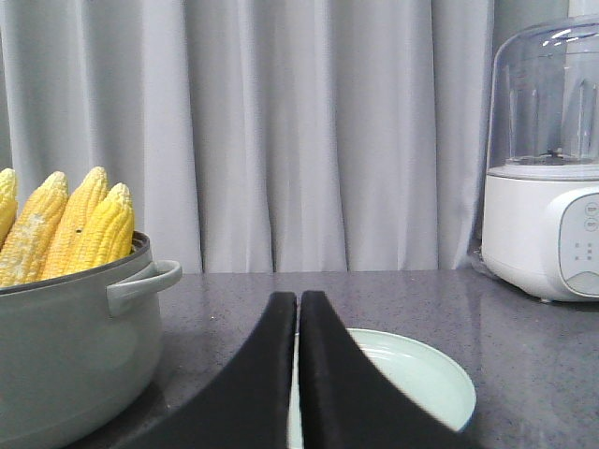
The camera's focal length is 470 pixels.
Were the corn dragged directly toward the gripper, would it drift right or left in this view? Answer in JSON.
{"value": "right"}
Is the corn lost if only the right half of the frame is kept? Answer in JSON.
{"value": "yes"}
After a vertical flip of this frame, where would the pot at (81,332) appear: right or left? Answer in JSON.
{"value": "left"}
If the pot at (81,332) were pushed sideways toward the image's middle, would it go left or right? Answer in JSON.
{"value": "right"}
